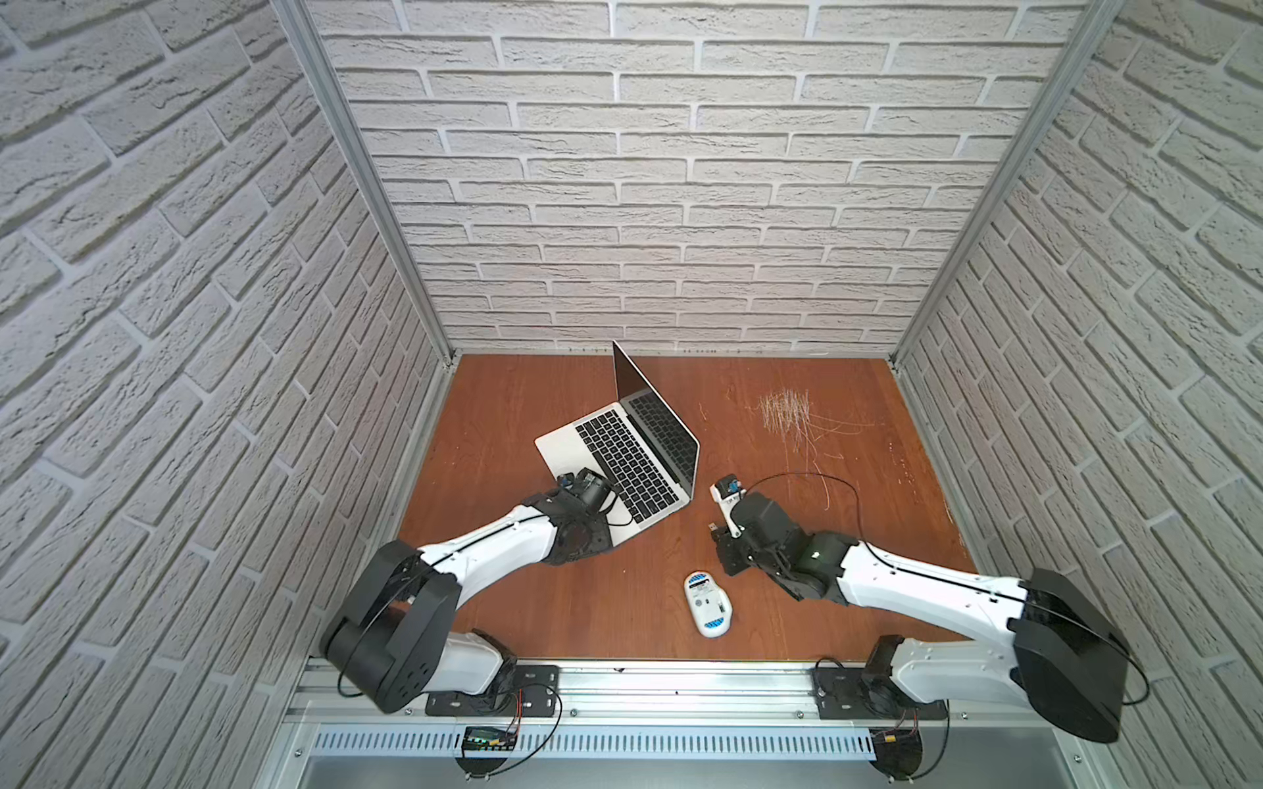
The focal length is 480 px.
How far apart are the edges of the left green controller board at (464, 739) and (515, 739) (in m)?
0.083
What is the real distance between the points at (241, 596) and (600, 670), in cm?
52.8
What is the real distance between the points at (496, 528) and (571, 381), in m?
0.649
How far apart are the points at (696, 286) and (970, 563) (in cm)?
78.7
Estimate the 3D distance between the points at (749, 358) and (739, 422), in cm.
22.6
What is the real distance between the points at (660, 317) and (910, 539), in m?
0.730
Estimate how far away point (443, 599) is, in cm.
43.3
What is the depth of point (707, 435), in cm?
108.0
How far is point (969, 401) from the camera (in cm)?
101.0
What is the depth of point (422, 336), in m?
1.171
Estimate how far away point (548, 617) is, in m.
0.833
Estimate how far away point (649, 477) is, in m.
0.995
